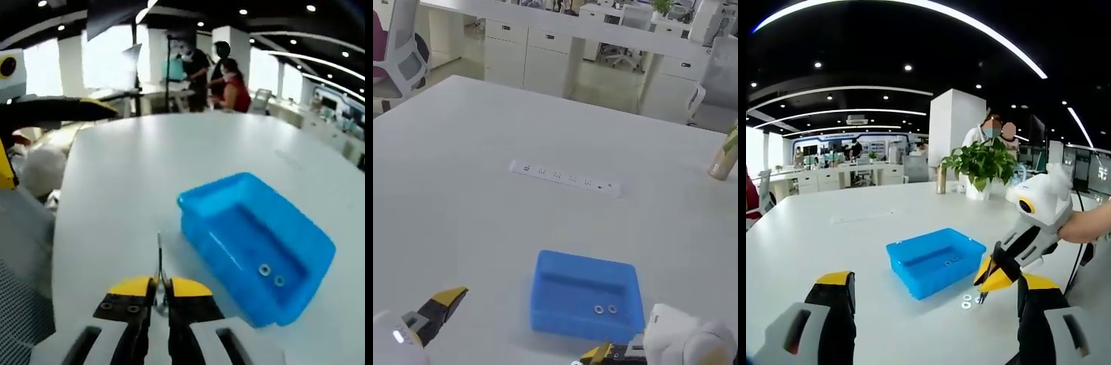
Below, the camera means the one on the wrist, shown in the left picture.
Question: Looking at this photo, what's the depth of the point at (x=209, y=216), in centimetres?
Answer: Somewhere near 22.6 cm.

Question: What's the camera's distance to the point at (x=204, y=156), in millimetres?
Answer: I'd estimate 391 mm.

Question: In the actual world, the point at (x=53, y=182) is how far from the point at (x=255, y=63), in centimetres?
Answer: My estimate is 512.8 cm.

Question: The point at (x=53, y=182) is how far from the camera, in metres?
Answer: I'd say 0.623 m.

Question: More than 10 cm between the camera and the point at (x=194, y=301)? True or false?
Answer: False.

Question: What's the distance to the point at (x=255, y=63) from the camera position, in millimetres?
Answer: Depth: 3549 mm.

